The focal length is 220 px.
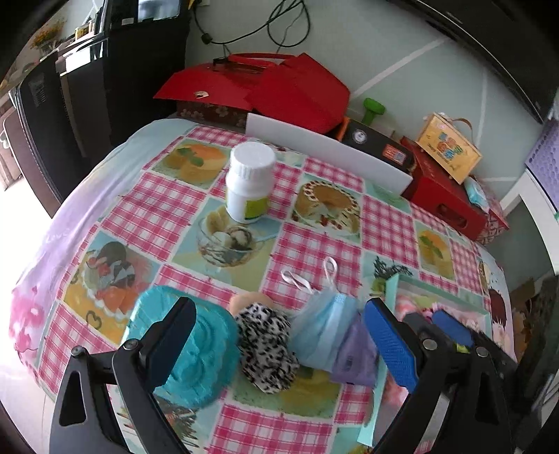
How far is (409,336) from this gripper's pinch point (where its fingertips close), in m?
0.081

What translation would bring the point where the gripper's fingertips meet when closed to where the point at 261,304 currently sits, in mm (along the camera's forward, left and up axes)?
(70, 16, -27)

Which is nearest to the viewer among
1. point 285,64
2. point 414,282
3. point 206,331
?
point 206,331

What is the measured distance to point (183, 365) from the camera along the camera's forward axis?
112mm

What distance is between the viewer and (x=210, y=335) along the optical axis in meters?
0.129

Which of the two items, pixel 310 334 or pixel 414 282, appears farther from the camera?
pixel 414 282

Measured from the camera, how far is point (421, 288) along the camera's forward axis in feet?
0.876

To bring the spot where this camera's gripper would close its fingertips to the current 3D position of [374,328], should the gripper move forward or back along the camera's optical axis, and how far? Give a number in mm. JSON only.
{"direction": "back", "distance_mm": 35}

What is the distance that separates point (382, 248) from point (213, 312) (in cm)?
27.9

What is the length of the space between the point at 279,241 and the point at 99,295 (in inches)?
9.78

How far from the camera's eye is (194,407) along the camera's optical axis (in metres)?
0.103

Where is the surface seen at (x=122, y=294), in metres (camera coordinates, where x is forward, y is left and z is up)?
(0.196, 0.182, -0.064)

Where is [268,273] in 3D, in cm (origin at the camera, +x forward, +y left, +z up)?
(25.8, 1.3, -4.0)

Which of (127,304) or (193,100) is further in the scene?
(193,100)

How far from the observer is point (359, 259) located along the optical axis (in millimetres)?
298

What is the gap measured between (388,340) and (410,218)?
378mm

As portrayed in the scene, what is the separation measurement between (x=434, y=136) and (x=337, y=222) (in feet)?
1.642

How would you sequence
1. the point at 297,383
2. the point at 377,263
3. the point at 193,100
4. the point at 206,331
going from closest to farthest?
the point at 206,331 → the point at 297,383 → the point at 377,263 → the point at 193,100

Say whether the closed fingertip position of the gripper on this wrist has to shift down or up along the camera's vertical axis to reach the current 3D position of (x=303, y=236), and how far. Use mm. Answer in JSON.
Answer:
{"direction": "up", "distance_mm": 40}

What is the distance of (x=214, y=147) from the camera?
1.193 ft

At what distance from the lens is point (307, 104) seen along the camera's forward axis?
0.376 meters

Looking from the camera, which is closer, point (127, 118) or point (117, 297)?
point (117, 297)

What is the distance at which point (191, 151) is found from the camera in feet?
1.135

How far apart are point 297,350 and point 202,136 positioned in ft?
1.343

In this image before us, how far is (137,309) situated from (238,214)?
0.175 meters

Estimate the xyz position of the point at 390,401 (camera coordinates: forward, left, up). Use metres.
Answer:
(0.169, -0.128, -0.184)

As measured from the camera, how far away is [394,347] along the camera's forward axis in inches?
2.89
